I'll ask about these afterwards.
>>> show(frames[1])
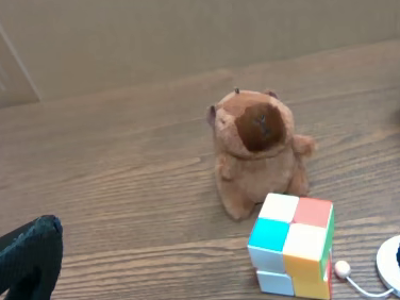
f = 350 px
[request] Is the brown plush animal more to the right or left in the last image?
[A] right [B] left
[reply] [A] right
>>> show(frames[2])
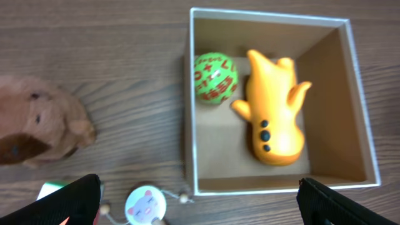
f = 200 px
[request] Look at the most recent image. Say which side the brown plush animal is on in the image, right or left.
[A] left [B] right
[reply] [A] left
